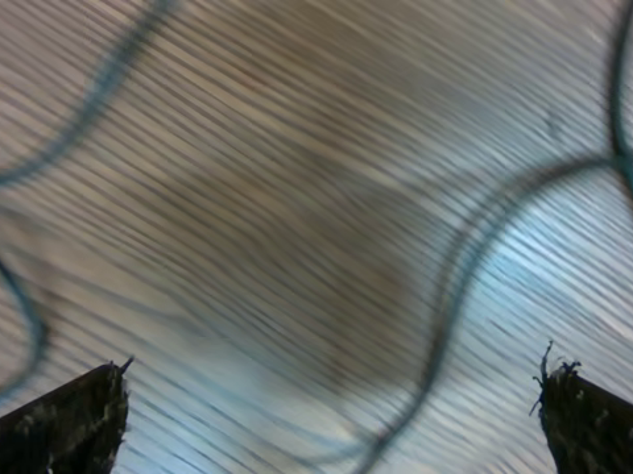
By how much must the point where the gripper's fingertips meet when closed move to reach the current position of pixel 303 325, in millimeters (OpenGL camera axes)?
(-9, -2, -78)

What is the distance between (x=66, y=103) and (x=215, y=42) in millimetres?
64

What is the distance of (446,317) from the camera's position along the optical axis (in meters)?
0.168

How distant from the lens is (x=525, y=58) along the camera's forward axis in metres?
0.155

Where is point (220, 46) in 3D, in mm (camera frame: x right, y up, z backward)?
(-36, 72, -164)

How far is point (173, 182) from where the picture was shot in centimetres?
17.1

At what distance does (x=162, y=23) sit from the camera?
165mm

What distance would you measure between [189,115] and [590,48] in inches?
6.03

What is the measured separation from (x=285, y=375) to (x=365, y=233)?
0.067 meters

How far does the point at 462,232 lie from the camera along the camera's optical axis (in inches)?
6.45

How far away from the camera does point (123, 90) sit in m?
0.169

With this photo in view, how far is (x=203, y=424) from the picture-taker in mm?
181

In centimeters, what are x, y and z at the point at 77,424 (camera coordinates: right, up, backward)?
(-4.4, -3.4, -8.0)

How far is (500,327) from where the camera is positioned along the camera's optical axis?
0.545ft

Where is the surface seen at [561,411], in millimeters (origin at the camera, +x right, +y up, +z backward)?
(49, -35, -83)

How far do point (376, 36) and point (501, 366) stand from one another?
13.8 centimetres

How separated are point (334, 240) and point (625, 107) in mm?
121

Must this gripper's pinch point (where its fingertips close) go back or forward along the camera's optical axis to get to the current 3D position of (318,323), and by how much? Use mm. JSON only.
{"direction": "forward", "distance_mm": 77}

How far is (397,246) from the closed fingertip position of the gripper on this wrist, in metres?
0.082

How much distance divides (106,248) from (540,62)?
0.183m

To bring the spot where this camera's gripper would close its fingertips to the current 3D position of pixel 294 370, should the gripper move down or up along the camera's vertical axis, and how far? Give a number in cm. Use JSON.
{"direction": "down", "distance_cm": 2.1}

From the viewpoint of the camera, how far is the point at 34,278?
0.181 meters

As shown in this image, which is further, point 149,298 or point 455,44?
point 149,298
